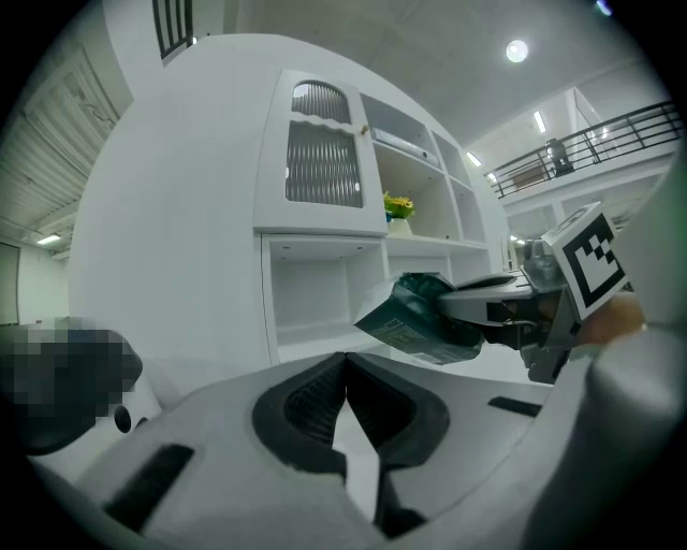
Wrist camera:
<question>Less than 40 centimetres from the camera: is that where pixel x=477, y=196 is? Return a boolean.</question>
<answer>False</answer>
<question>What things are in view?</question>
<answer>A white cabinet with shelves, a vase of yellow flowers, a dark green packet, gripper jaws, a black-and-white marker and a railing are in view.</answer>
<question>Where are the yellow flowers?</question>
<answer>On a cabinet shelf</answer>
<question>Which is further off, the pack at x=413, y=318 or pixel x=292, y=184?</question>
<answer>Pixel x=292, y=184</answer>
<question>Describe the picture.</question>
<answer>A fisheye view shows a gripper in front of a white cabinet, while another gripper on the right holds a dark green packet.</answer>
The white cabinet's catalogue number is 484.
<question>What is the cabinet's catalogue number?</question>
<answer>The cabinet's catalogue number is 484.</answer>
